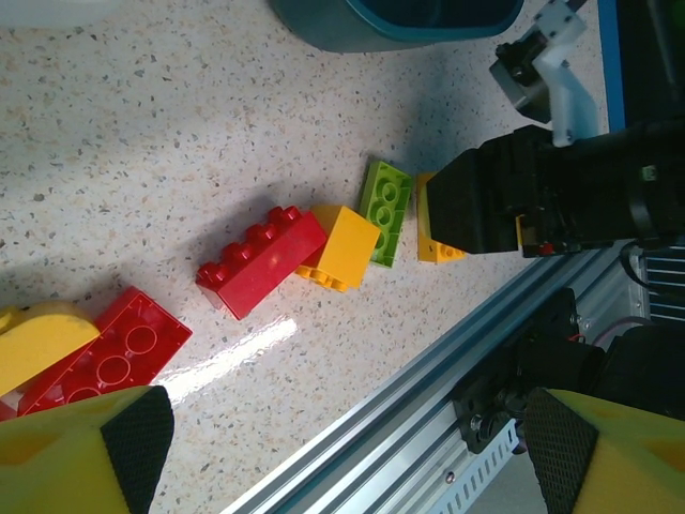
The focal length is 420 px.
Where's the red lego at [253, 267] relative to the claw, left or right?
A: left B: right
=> A
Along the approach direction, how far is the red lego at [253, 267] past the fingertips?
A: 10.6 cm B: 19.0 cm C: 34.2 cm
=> A
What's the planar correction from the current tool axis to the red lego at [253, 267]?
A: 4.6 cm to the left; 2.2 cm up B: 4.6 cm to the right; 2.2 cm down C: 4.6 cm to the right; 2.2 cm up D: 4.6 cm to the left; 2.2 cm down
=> D
